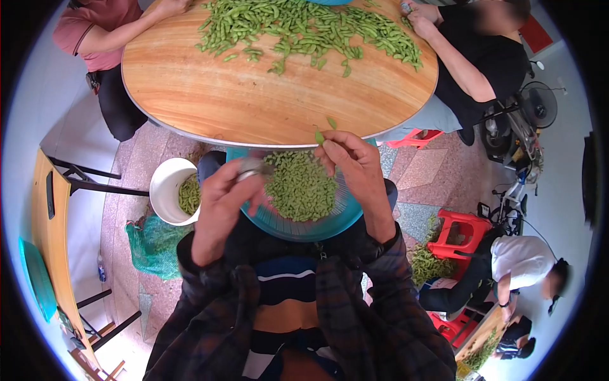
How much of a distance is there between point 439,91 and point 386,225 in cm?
71.3

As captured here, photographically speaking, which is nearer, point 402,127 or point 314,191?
point 314,191

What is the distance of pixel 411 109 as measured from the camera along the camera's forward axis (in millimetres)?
414

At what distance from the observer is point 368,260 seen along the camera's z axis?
1.021ft

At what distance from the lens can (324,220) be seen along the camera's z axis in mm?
587

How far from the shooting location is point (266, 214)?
54.9 centimetres

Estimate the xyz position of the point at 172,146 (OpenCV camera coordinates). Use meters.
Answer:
(-0.817, -0.228, 1.023)

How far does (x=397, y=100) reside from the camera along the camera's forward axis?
1.344 feet

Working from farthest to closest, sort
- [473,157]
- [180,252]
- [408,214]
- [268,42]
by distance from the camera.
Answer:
[473,157] > [408,214] > [268,42] > [180,252]

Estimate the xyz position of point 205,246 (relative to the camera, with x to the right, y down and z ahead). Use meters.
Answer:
(-0.137, 0.090, 0.242)

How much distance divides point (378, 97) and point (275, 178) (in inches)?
15.33

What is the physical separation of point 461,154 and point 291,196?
67.74 inches

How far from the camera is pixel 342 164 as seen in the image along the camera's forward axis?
27.3cm

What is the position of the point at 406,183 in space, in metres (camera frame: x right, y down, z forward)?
(0.733, 0.008, 1.228)

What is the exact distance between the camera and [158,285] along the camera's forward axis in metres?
0.93

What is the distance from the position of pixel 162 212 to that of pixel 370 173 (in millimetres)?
876

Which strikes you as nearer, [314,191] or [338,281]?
[338,281]

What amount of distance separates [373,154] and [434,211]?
1373 mm

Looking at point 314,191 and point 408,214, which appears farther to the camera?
point 408,214

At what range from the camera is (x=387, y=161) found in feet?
3.97

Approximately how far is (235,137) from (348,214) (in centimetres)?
39.6

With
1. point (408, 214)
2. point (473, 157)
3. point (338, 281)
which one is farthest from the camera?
point (473, 157)

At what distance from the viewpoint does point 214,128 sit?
0.34 m
